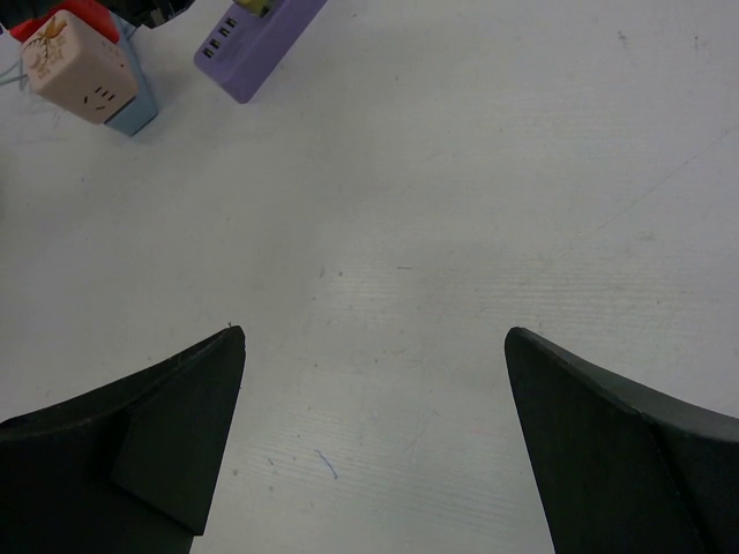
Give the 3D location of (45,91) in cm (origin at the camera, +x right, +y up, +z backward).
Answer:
(-26.3, 15.2, -35.4)

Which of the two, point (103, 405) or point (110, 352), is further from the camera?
point (110, 352)

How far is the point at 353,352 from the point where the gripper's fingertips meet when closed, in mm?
170

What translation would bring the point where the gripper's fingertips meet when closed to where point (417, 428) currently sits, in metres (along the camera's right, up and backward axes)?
(0.026, -0.075, -0.143)

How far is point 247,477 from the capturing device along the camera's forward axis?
0.327m

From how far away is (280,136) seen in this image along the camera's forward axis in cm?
36.9

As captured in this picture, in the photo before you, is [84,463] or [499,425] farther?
[499,425]

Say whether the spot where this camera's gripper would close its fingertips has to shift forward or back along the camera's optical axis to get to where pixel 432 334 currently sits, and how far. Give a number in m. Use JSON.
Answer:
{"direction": "forward", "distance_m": 0.150}

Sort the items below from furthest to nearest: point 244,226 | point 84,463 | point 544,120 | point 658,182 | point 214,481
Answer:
point 244,226 → point 544,120 → point 658,182 → point 214,481 → point 84,463

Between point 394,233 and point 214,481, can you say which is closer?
point 214,481

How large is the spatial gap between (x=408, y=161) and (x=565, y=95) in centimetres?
11.2

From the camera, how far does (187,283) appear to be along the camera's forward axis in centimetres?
37.6

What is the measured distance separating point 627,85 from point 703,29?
0.170ft

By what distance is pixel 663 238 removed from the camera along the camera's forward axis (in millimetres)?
263

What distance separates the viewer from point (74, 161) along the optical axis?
1.481ft

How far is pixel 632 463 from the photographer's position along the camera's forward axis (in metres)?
0.074

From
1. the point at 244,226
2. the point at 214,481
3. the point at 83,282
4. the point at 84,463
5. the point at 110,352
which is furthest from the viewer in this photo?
the point at 83,282

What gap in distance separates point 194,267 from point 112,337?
0.335 ft

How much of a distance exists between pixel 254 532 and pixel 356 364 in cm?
14.1

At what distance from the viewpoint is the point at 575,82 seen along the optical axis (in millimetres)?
295

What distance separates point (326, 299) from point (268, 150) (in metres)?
0.137

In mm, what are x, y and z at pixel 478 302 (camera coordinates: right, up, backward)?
(64, -12, -293)

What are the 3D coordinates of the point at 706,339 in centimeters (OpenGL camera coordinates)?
(18.0, -3.1, -24.7)

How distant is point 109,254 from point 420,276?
295 millimetres

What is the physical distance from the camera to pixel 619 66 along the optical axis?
0.941 feet

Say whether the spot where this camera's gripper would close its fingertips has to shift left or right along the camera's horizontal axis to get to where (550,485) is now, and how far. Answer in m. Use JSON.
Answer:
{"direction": "right", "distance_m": 0.044}

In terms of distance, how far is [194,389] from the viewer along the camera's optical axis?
111 millimetres
